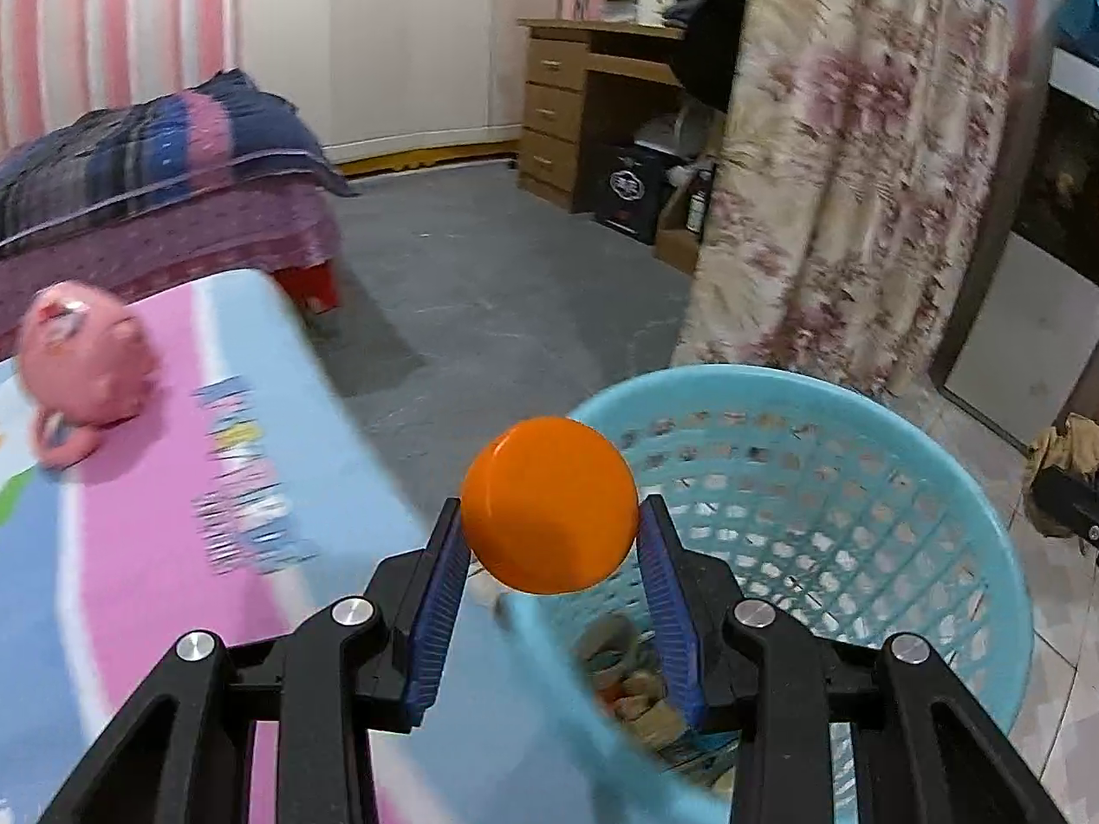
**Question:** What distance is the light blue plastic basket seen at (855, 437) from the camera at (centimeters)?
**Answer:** about 27.9 centimeters

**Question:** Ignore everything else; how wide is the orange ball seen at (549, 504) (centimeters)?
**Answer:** about 3.9 centimeters

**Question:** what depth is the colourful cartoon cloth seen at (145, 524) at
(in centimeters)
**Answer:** about 18.7 centimeters

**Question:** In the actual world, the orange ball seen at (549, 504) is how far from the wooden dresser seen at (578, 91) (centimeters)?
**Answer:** about 192.3 centimeters

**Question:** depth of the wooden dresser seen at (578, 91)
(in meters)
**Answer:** about 1.713 meters

